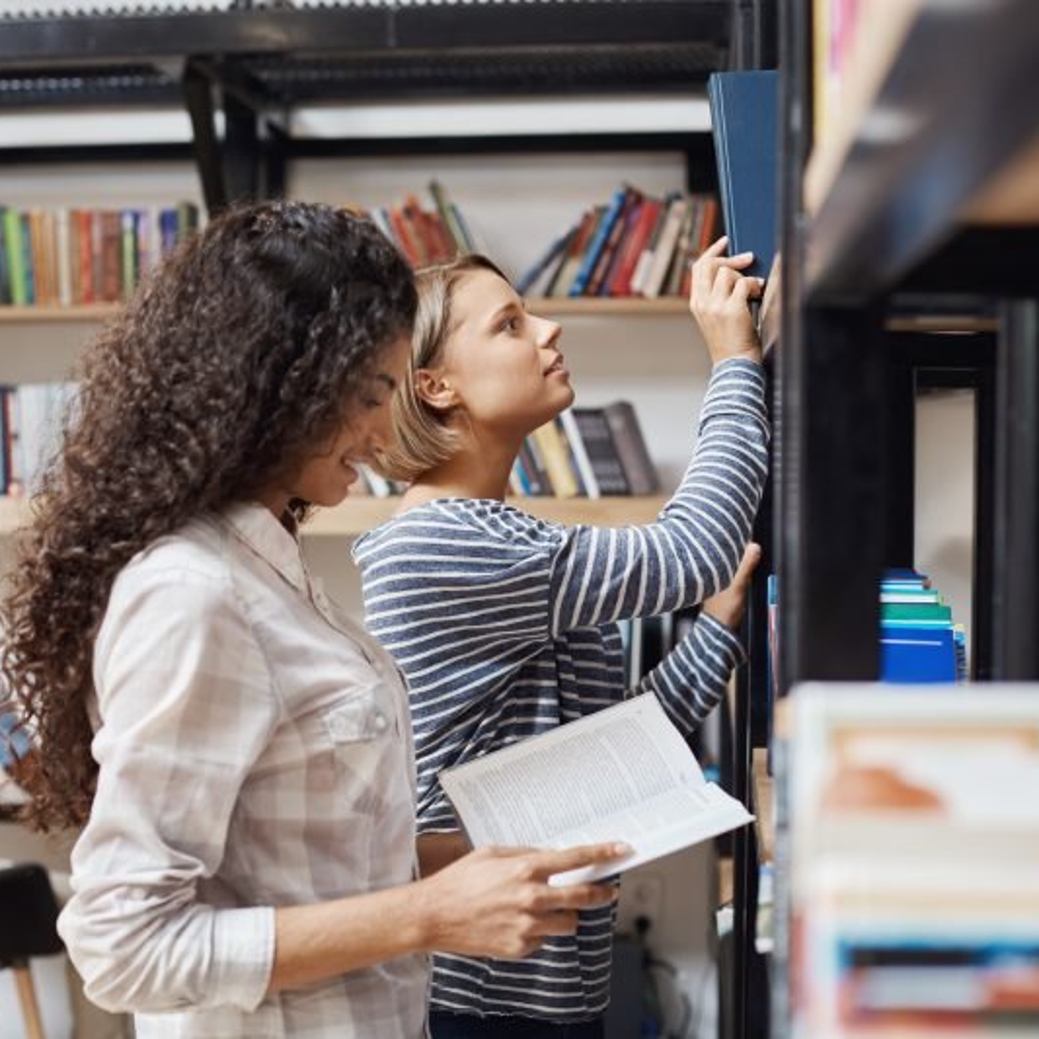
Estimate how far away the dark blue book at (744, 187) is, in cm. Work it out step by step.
Opposite edges: (744, 70), (753, 275)
Physical span ≈ 19.0 cm
Span in the image = √((753 − 744)² + (275 − 70)²) = 205 px
Focal length ≈ 1580 px
Depth = focal length × physical span ÷ span in the image = 1580 × 19.0 ÷ 205 = 146.4 cm
